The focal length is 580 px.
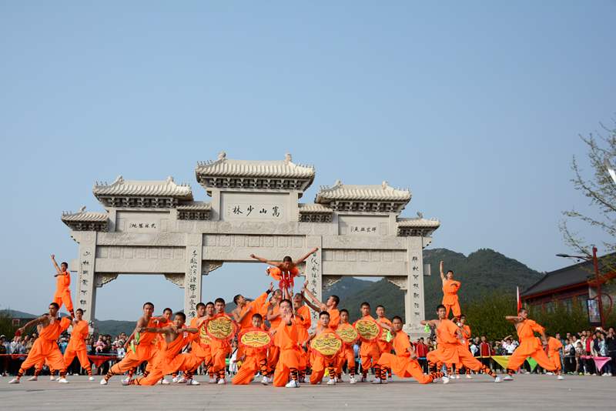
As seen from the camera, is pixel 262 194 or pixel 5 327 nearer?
pixel 262 194

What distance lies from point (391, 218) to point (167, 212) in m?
10.2

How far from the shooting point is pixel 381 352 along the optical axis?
36.8 feet

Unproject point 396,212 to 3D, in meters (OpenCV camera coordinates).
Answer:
(4.16, 0.31, 27.11)

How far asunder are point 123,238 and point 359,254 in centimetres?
1040

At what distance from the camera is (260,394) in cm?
754

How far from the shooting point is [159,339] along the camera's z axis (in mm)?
9992

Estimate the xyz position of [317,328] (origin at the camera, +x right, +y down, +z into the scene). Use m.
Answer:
(0.17, 2.13, 10.05)

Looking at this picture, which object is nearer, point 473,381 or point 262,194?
point 473,381

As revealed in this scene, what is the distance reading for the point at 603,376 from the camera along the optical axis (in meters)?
14.3

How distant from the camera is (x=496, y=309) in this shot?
1294 inches

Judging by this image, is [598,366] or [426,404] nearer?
[426,404]

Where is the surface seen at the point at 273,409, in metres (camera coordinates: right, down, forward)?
(-0.32, 1.88, 5.34)

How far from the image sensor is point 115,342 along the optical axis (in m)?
20.8

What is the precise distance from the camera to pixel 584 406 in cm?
560

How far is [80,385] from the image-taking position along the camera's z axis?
10.5 meters

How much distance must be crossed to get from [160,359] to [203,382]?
2.48m

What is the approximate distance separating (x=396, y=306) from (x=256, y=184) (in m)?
45.6

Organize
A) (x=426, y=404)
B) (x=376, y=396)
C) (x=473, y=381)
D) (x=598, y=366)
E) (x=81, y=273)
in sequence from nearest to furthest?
(x=426, y=404)
(x=376, y=396)
(x=473, y=381)
(x=598, y=366)
(x=81, y=273)

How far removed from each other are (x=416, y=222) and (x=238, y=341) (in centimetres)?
1693

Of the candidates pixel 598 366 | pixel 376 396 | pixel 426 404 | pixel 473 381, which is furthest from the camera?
pixel 598 366

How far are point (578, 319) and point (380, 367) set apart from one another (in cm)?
2262

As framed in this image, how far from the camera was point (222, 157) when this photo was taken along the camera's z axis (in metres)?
26.5
